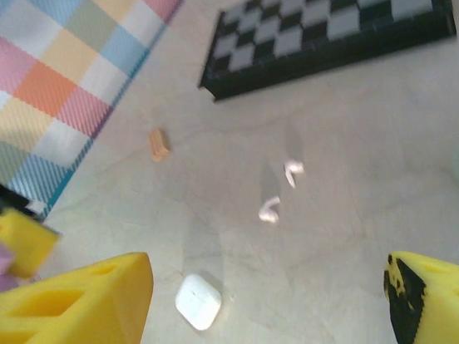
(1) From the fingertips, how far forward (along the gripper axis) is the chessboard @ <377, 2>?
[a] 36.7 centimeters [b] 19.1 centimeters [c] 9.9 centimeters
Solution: [a]
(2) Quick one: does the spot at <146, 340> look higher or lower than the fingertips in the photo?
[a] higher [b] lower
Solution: [b]
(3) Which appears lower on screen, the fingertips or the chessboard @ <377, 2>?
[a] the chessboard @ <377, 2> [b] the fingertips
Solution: [b]
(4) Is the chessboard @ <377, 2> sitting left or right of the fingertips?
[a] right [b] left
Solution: [a]
